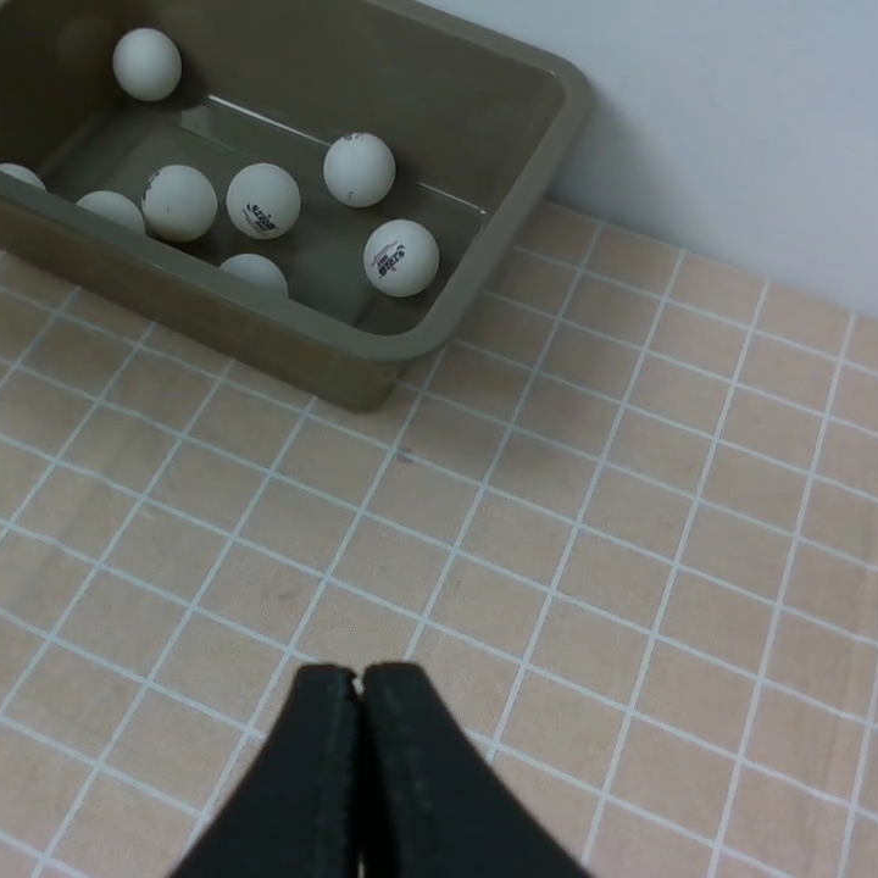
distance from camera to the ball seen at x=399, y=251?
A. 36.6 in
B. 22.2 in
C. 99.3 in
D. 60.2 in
B.
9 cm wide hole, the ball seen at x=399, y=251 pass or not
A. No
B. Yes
B.
